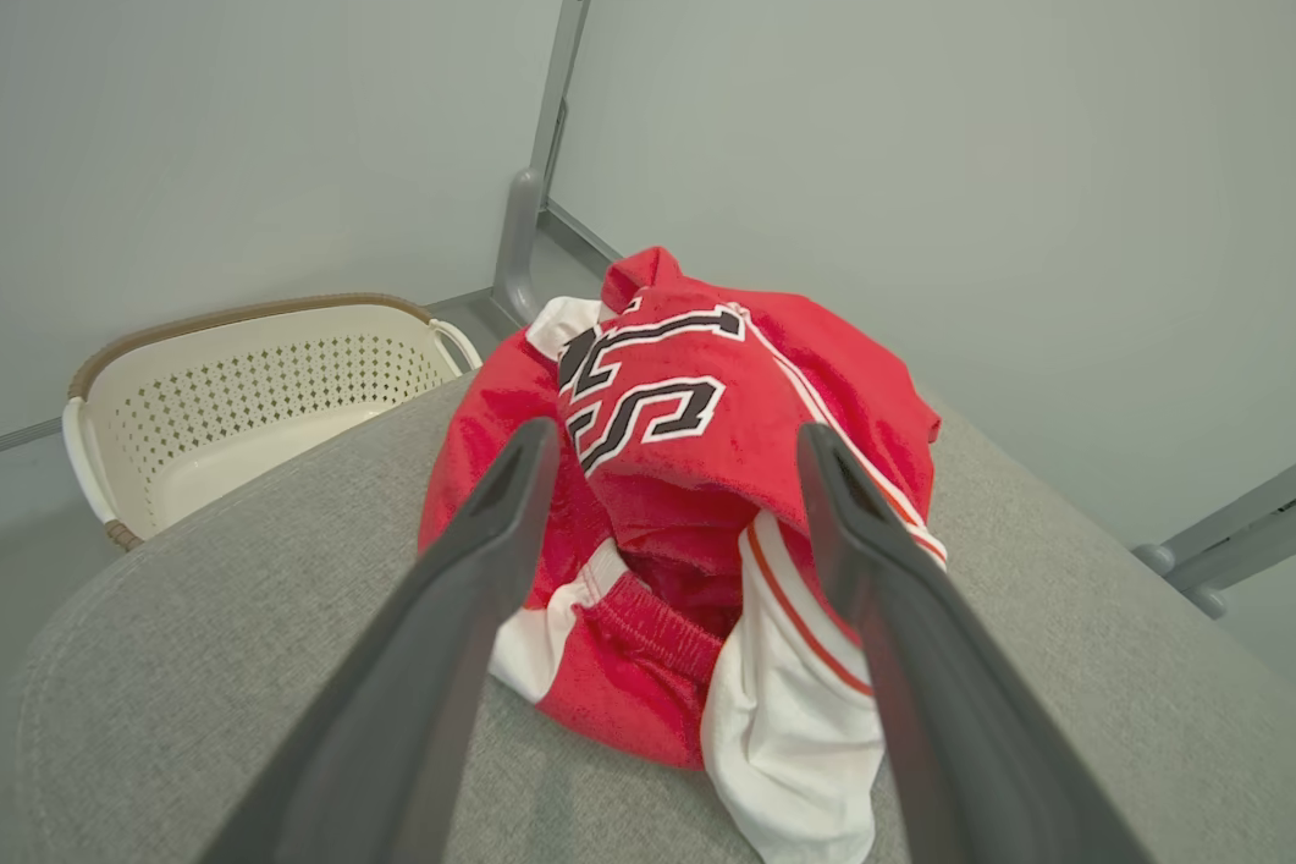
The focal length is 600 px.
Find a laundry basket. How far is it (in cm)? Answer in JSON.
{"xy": [274, 380], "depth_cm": 60.2}
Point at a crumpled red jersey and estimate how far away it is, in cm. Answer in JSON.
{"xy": [713, 392], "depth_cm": 17.4}
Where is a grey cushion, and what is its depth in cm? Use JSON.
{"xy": [177, 673], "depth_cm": 19.3}
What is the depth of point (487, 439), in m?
0.244
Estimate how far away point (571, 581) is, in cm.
21.8
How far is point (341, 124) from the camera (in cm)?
48.4
